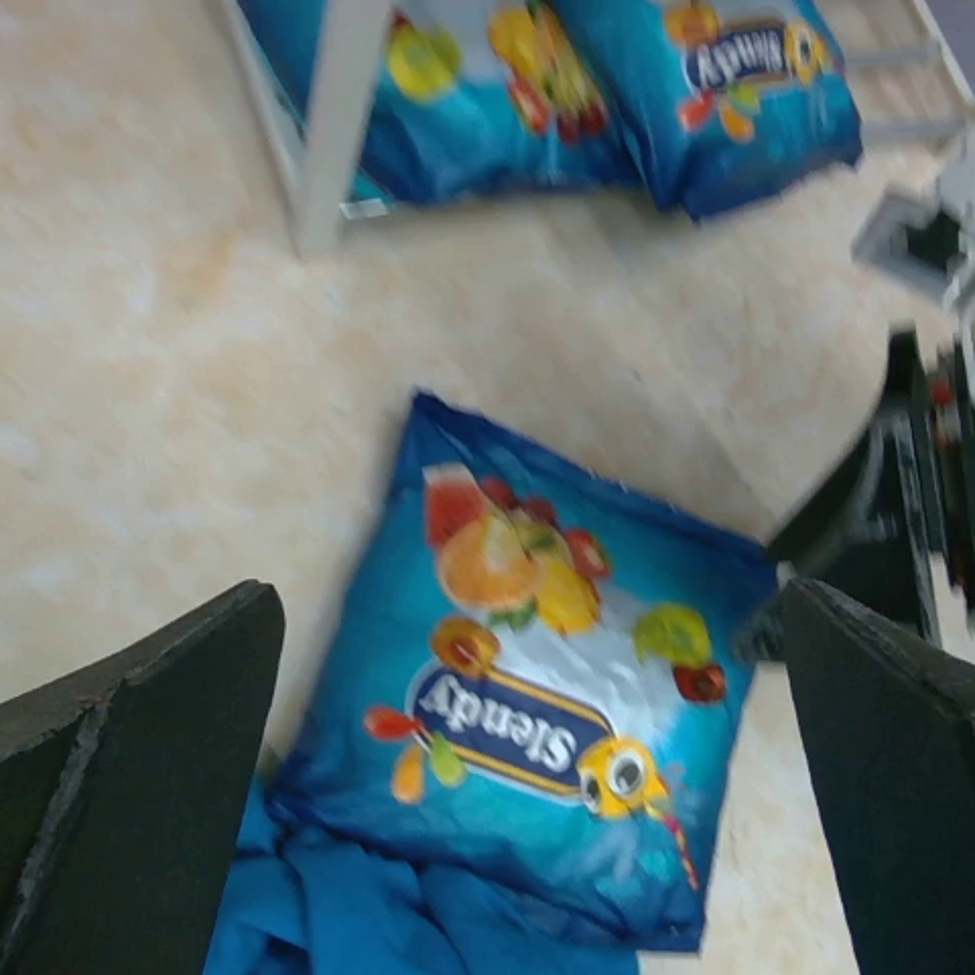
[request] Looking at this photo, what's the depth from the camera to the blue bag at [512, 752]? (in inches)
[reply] The blue bag at [512, 752] sits about 13.3 inches away.
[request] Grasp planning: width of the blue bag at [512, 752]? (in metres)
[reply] My estimate is 0.178 metres.
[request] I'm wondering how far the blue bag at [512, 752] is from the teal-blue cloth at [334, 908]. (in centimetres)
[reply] Approximately 8.4 centimetres.
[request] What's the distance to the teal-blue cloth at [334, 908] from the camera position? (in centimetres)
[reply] Close to 29.1 centimetres.
